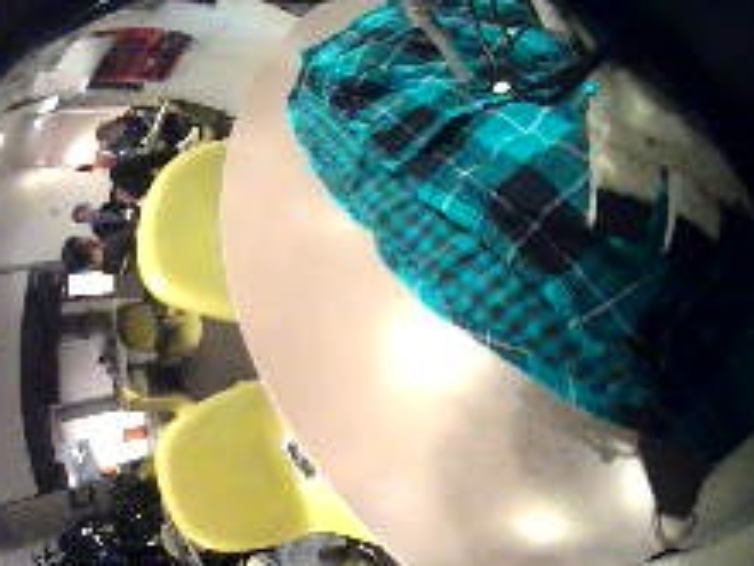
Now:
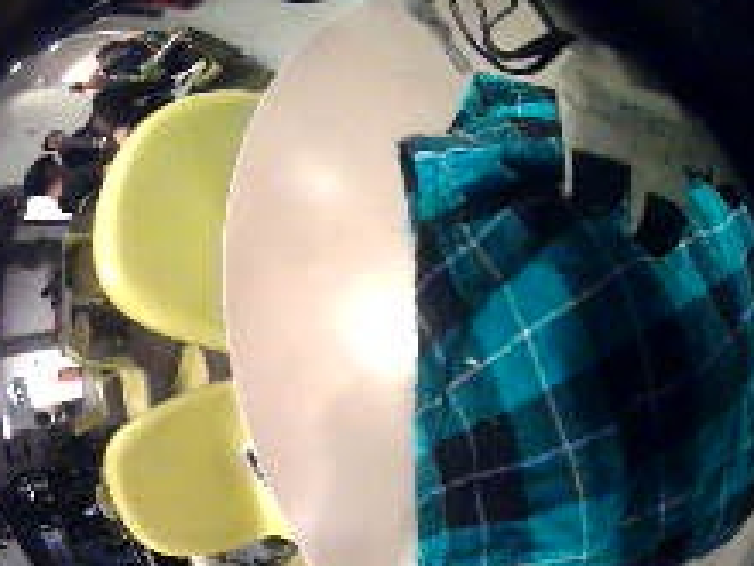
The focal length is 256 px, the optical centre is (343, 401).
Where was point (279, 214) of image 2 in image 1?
[251, 187]
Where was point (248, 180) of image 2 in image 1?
[234, 180]
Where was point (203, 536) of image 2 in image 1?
[249, 530]
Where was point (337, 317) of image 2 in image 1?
[282, 215]
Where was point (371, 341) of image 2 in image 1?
[300, 214]
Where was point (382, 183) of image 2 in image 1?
[293, 143]
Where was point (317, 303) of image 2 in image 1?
[272, 216]
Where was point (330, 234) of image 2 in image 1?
[274, 180]
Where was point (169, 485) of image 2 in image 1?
[216, 478]
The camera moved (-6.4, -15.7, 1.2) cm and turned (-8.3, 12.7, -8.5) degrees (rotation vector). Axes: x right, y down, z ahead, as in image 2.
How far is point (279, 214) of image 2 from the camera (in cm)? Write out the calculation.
In image 1: (251, 187)
Lens distortion: too large to triangulate
Estimated depth ≈ 15.4 cm
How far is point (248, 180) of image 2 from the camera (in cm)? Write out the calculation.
In image 1: (234, 180)
Lens distortion: too large to triangulate
Estimated depth ≈ 16.1 cm
